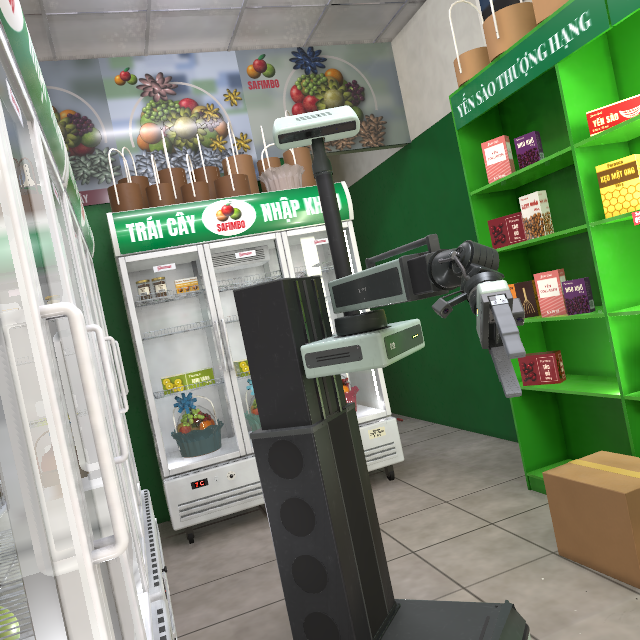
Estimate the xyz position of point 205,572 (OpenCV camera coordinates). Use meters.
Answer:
(-0.598, 1.318, 3.083)

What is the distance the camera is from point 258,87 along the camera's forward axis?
443.3 cm

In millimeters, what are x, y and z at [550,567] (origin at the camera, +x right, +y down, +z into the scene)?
(941, 1011, 2412)

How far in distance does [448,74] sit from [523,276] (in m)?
1.702

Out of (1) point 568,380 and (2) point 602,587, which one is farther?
(1) point 568,380

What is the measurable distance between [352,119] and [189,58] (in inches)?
120.51

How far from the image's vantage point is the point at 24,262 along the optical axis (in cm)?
68.6

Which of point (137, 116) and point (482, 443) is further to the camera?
point (482, 443)

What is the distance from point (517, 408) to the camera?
10.805 feet

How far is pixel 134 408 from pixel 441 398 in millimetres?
2598

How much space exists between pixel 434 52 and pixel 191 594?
382.8cm

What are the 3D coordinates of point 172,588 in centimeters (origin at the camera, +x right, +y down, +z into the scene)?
(-74.1, 134.9, 296.8)

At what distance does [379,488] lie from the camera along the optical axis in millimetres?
3867

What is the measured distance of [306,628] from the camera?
5.347 feet

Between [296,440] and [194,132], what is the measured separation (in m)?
3.278

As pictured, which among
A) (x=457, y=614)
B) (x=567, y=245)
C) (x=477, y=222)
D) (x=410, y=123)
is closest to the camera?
(x=457, y=614)

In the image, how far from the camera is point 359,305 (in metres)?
1.488

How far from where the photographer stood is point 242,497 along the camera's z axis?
357.1cm

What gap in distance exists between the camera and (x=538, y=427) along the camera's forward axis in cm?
333.0

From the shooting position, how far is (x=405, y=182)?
5.026 m

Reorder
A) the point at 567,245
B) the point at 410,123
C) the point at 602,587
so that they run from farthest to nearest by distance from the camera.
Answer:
the point at 410,123 > the point at 567,245 > the point at 602,587

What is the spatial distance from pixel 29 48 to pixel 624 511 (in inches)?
89.76

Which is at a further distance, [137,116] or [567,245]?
[137,116]
